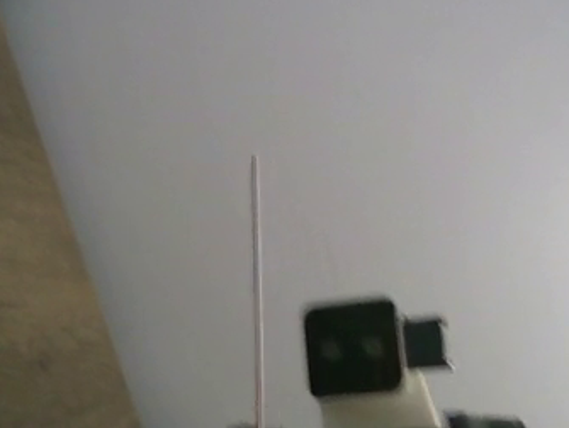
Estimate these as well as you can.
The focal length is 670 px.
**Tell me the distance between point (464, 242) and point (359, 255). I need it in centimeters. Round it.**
12

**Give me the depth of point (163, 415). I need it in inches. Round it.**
30

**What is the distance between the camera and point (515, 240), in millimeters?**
740

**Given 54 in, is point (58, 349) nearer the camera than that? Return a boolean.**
True

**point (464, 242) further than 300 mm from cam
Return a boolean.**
True

